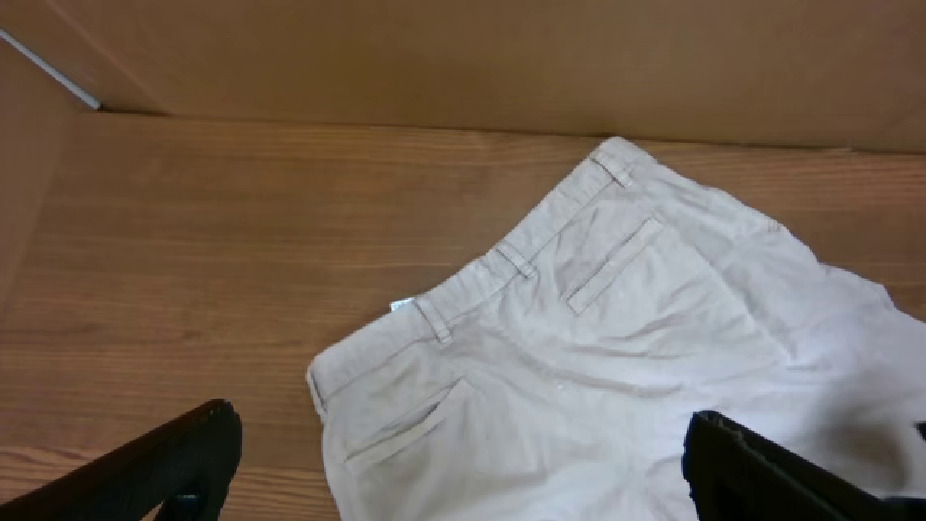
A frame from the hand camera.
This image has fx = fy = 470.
> Should a centred tool travel away from or towards the left side of the frame to grab the pocket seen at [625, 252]?
(1) towards
(2) away from
(2)
> From the camera's view, is it false that the pocket is to the left of the gripper?
(1) no
(2) yes
(2)
